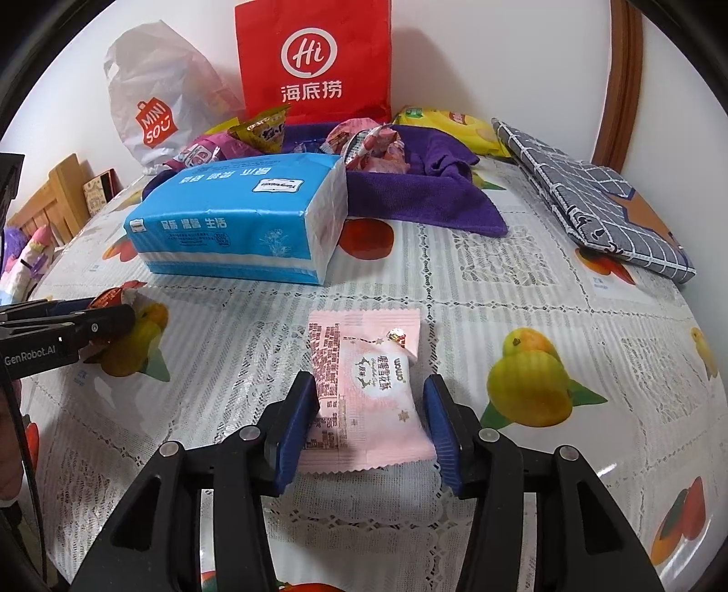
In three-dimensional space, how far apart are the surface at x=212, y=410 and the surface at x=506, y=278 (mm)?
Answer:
193 millimetres.
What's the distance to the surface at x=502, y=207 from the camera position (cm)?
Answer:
23.7 centimetres.
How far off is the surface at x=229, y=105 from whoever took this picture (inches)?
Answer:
13.2 inches.
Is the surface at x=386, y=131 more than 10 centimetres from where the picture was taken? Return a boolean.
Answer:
True
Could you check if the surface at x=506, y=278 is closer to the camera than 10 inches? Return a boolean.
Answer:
True
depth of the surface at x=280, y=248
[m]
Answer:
0.144 metres.
